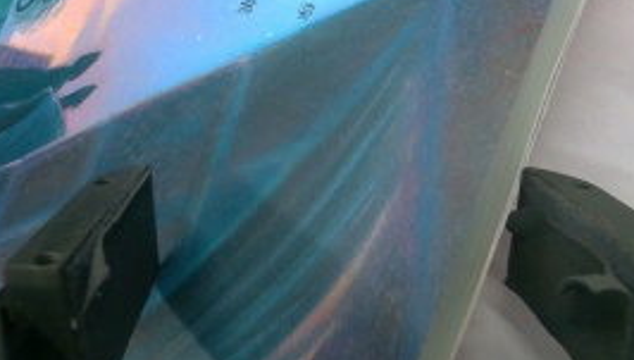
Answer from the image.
Between the spot at (77, 227) and the spot at (299, 201), the lens is nearest to the spot at (77, 227).
Judging by eye, the spot at (392, 189) is 3.6 inches from the camera.
The spot at (332, 146) sits 3.9 inches from the camera.
